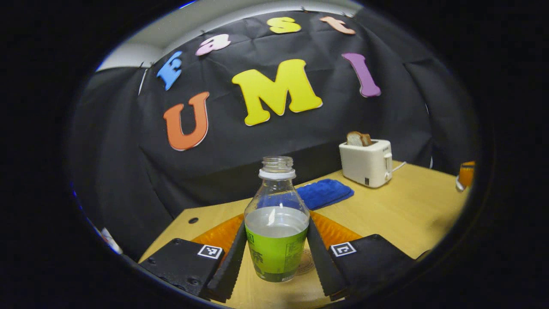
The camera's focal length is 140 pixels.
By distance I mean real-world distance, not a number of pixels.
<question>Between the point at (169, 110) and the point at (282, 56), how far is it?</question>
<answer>64.7 cm</answer>
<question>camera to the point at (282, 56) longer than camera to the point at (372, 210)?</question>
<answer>yep</answer>
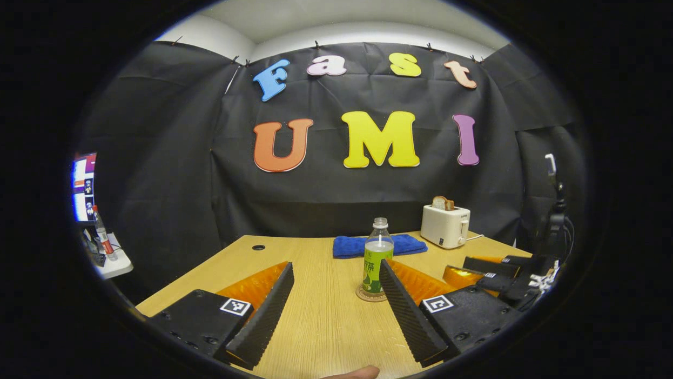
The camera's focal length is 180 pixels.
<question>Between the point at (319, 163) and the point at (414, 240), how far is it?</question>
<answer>51.2 cm</answer>
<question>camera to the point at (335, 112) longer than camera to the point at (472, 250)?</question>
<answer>yep</answer>
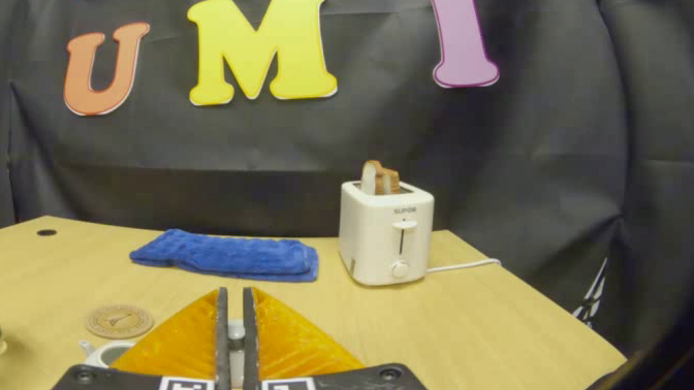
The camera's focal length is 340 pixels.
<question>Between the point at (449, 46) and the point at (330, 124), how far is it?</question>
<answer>32.0 cm</answer>
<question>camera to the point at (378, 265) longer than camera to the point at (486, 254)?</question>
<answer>nope</answer>
